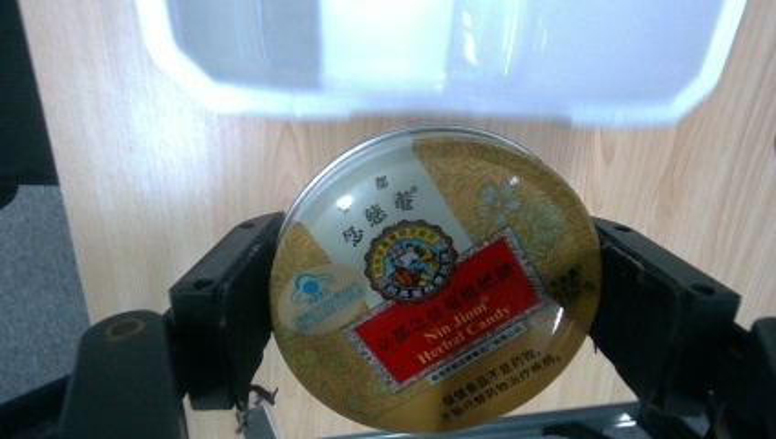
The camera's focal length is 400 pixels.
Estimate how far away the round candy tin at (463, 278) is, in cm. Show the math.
Real size ≈ 6.4 cm
Edge pixels: (273, 278), (599, 278)
Size in the image = 599 - 273 = 326 px
Distance from the camera = focal length × real size / size in the image = 400 × 6.4 / 326 = 7.9 cm
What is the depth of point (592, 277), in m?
0.08
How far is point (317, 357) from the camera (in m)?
0.08
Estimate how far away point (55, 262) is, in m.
0.75
